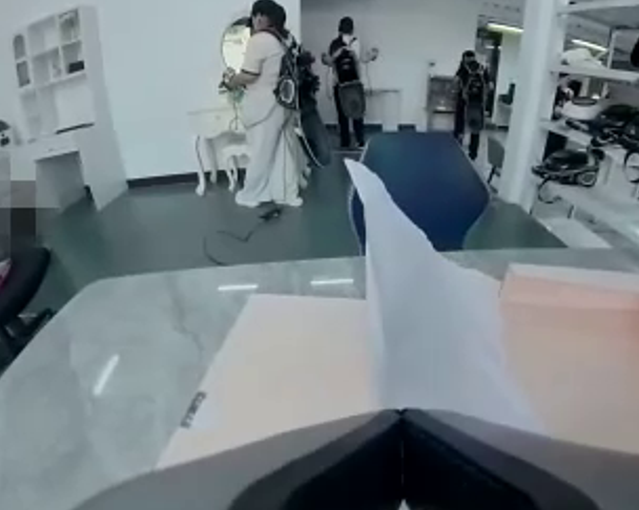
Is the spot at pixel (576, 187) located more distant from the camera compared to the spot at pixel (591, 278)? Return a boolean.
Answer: True
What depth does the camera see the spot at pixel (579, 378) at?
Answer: Somewhere near 210 millimetres.
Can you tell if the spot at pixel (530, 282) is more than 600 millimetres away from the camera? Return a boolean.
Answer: False
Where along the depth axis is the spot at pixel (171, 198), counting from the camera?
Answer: It's 2929 millimetres away.
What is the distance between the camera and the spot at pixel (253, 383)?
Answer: Close to 279 millimetres.
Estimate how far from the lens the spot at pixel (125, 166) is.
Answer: About 3228 millimetres from the camera.
